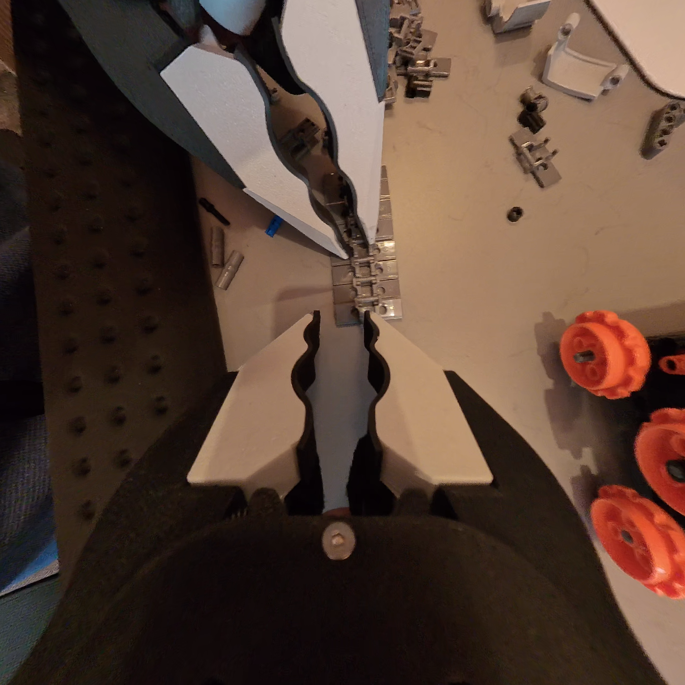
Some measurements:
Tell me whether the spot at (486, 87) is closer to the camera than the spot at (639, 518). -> No.
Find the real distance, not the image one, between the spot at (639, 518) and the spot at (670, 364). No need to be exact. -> Roughly 7 centimeters.
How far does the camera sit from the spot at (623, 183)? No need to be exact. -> About 17 centimeters from the camera.
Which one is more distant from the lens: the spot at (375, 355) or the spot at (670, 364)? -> The spot at (670, 364) is farther.
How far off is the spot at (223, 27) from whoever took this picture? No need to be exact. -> Roughly 11 centimeters from the viewpoint.
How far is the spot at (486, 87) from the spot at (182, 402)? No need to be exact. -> Around 26 centimeters, point to point.
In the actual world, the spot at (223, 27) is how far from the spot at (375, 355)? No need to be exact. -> The distance is about 13 centimeters.
